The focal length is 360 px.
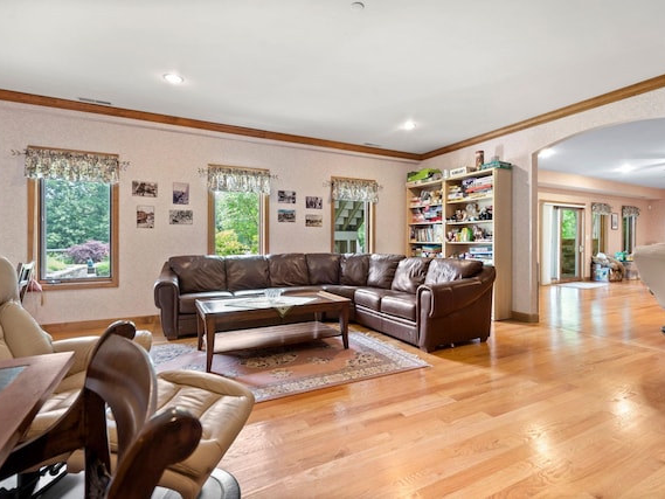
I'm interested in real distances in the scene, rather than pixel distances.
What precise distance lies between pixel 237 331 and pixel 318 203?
8.09ft

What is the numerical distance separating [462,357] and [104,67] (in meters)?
4.14

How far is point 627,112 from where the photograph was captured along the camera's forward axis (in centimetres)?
351

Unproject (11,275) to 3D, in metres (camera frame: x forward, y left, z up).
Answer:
(1.90, 1.66, -0.13)

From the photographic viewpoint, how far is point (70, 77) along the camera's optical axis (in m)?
3.48

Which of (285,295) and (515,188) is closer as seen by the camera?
(285,295)

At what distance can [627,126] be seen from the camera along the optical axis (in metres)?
4.60

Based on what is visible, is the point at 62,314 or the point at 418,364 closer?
the point at 418,364

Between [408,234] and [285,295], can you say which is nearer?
[285,295]

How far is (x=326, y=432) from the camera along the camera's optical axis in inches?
78.2

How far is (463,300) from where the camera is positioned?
3449mm

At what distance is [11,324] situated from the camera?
1.77 meters

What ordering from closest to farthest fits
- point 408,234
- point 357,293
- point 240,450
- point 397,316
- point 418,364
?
point 240,450
point 418,364
point 397,316
point 357,293
point 408,234

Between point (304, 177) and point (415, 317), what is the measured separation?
2952 millimetres

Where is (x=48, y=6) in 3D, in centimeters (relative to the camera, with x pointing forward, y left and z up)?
(244, 189, 162)

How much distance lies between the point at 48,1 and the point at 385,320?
3.74 m

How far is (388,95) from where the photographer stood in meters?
3.82

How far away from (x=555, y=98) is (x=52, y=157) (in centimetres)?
557

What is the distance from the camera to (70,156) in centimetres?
416

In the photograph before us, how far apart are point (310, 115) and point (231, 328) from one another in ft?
8.93

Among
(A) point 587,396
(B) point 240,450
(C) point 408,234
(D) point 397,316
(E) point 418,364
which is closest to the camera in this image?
(B) point 240,450

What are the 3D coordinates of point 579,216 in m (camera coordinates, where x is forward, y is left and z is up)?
(8.90, -6.23, 0.83)

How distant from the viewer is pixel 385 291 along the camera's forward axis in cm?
440
